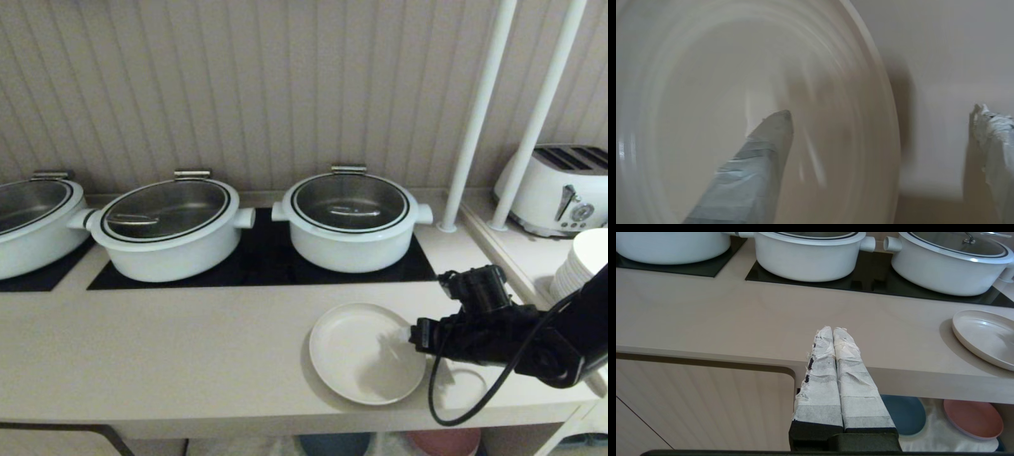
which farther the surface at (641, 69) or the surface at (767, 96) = surface at (641, 69)
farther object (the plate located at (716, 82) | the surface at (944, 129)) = plate located at (716, 82)
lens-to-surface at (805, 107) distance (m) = 0.160
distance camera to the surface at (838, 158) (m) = 0.147
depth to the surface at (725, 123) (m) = 0.186
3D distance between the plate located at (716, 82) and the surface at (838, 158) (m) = 0.090
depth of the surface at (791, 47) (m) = 0.169
